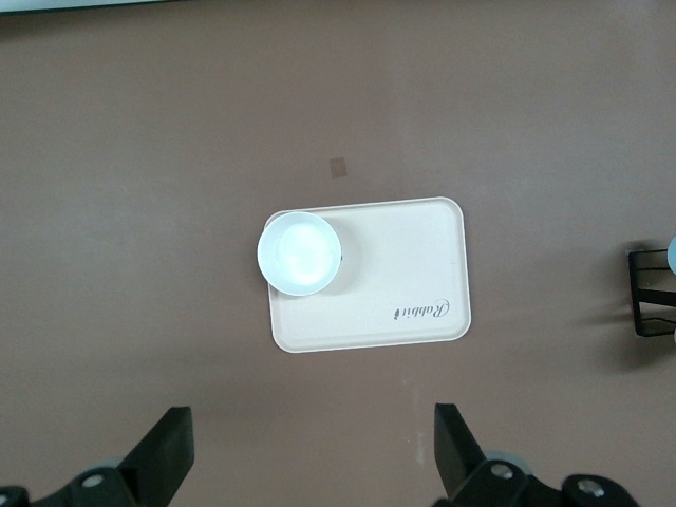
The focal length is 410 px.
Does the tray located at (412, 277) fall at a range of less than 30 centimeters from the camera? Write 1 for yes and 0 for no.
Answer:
0
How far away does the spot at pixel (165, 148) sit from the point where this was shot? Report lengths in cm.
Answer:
64.0 centimeters.
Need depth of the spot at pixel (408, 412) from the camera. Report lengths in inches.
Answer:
25.0 inches.
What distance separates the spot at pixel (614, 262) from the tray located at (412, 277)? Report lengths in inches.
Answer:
12.3 inches.
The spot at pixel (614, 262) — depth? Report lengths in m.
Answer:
0.626 meters.
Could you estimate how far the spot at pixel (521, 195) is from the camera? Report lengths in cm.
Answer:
62.8 centimeters.
